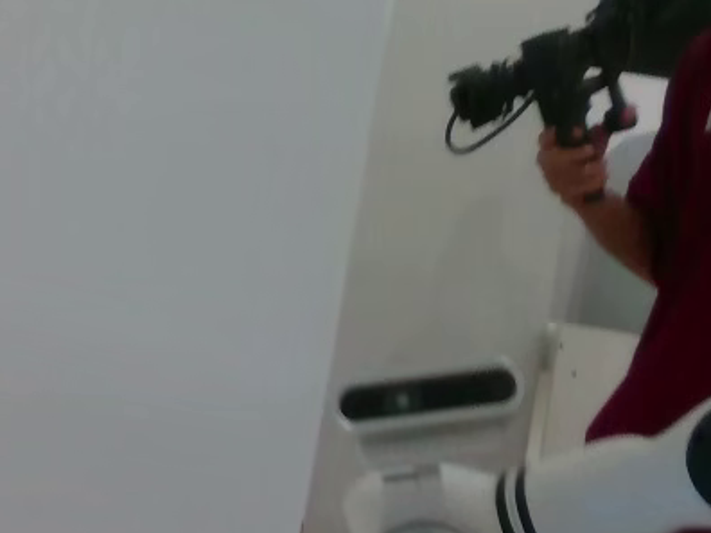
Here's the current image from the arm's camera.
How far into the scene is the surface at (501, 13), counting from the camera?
206.7 centimetres
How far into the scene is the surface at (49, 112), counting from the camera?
90.3 centimetres
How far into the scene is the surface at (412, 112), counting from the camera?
207.7 centimetres
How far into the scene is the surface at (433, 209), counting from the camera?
207.3 centimetres
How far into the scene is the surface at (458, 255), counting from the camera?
206.7 centimetres
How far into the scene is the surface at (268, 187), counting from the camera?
92.0 centimetres
